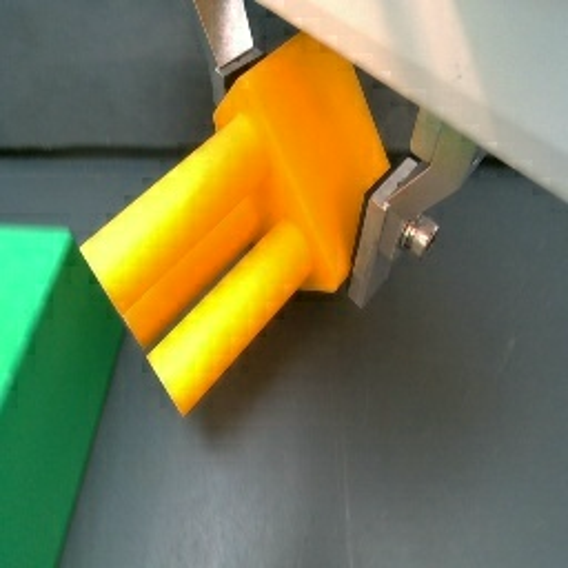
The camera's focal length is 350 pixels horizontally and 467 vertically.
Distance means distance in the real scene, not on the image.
The distance separating pixel (325, 482) and pixel (538, 340) is roughly 0.107 m.
From the camera's viewpoint, the farther of pixel (538, 340) and pixel (43, 349) is pixel (538, 340).
The depth of pixel (214, 544) is 0.124 m.
The camera is separated from pixel (413, 167) by 0.105 m.
